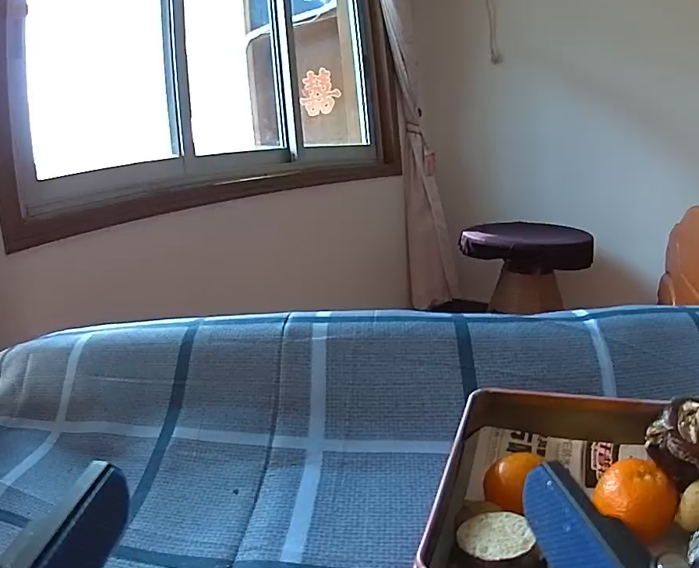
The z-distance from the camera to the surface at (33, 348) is 36.6cm.
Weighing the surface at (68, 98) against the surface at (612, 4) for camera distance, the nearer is the surface at (68, 98).
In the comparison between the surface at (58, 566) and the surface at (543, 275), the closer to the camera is the surface at (58, 566).
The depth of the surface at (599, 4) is 184.2cm.
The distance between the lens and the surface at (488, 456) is 26.6cm.
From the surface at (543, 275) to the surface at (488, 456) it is 182.1cm.
